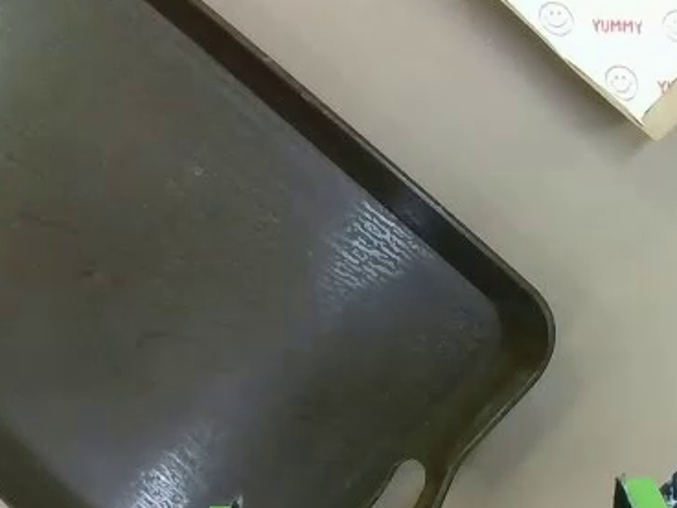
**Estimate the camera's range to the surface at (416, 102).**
311 millimeters

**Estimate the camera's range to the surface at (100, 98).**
329 millimeters

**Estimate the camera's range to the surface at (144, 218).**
331 millimeters

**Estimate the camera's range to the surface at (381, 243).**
317 millimeters

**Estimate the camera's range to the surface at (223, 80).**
319 millimeters

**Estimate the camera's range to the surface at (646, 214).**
301 millimeters

